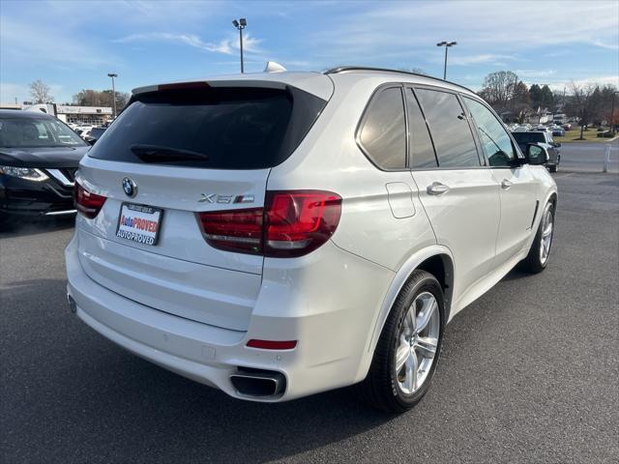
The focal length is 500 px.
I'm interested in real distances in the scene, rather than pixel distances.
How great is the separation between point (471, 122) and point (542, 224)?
6.71 ft

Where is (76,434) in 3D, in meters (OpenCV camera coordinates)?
(-1.22, 1.06, 2.60)

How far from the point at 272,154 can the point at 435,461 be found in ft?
5.53

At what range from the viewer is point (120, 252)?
102 inches

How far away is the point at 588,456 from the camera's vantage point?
247cm

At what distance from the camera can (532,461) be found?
2.43m

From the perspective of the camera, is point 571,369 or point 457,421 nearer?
point 457,421

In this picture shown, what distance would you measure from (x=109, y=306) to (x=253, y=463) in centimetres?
108

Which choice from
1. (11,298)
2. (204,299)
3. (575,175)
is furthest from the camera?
(575,175)

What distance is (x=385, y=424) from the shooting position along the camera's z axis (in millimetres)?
2734

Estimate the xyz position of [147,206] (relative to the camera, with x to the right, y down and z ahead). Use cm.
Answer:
(-79, -13, 243)

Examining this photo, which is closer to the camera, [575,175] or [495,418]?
[495,418]

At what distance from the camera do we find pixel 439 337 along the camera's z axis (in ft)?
10.1

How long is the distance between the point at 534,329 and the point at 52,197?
6161 millimetres

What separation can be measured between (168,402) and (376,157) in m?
1.85

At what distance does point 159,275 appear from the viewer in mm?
2396

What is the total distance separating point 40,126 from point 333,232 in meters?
7.83

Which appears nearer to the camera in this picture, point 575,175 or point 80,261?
point 80,261

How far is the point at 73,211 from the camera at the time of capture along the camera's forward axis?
691cm

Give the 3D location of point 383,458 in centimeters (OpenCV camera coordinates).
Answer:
(37, 112, 246)

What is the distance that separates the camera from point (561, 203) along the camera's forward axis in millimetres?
11258

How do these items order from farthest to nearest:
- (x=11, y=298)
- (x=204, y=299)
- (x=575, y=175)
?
(x=575, y=175) > (x=11, y=298) > (x=204, y=299)

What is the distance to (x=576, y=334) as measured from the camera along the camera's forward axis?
3.90 m
